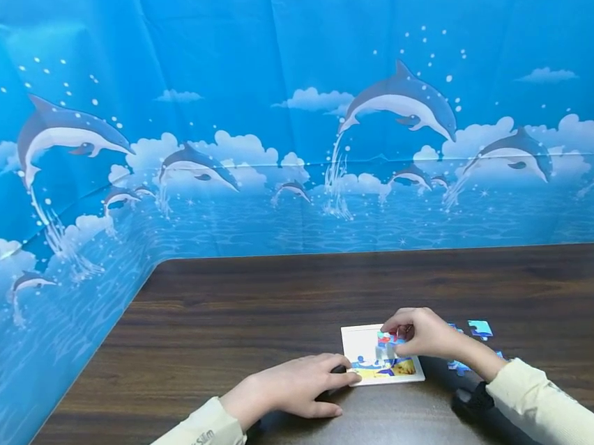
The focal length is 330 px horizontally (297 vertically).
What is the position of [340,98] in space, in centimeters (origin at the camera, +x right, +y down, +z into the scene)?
(7.2, -23.0, 54.1)

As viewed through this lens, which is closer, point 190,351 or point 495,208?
point 190,351

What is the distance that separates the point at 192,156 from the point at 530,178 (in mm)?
632

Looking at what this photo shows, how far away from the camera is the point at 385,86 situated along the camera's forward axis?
20.59 inches

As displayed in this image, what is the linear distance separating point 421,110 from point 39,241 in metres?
0.63

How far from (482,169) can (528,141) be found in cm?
8.4

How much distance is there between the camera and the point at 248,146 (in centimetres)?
61.1

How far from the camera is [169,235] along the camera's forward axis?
0.77 metres

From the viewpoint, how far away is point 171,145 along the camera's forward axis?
2.060ft

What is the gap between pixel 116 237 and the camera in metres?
0.66

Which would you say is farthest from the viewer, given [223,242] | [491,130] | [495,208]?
[223,242]

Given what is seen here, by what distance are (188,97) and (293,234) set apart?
0.35 meters

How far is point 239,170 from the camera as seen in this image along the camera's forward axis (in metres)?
0.64

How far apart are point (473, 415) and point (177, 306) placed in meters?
0.53

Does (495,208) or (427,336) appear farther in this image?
(495,208)

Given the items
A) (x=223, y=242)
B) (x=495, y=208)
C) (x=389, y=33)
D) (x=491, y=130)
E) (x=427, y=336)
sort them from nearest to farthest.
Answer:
1. (x=427, y=336)
2. (x=389, y=33)
3. (x=491, y=130)
4. (x=495, y=208)
5. (x=223, y=242)

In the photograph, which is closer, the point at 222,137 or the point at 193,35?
the point at 193,35

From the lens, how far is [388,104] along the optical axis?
1.767ft

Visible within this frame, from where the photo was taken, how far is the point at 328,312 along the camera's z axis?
586 mm

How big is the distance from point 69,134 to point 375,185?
1.744 feet

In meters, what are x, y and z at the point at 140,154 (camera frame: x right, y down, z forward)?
(-0.302, -0.146, 0.652)

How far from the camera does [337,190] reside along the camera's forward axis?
2.125ft

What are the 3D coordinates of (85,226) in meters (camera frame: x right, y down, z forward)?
(-0.369, 0.007, 0.595)
